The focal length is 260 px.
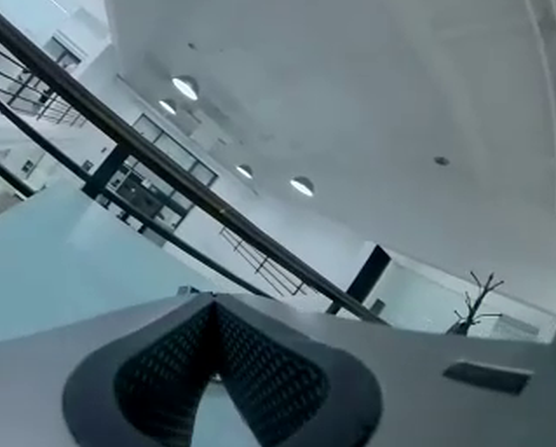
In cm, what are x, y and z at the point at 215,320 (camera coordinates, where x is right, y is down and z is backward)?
(-2.4, 4.1, -10.8)

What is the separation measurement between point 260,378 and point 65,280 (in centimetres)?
41.1

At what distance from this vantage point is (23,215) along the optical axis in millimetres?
346

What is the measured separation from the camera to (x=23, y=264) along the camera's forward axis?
0.276 metres

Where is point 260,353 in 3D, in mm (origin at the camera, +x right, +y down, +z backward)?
(-5, 45, -91)

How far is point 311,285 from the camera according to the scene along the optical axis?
1373 millimetres

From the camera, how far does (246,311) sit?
4.05 inches

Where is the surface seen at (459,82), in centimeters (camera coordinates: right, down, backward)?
(165.5, -111.1, -196.5)

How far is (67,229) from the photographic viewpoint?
0.456 m

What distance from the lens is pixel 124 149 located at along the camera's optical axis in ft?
2.496

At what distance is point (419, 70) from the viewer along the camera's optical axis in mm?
2078

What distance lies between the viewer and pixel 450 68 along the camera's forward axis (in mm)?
1901

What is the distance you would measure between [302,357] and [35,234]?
0.498 metres

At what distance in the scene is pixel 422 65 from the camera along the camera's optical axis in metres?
2.012
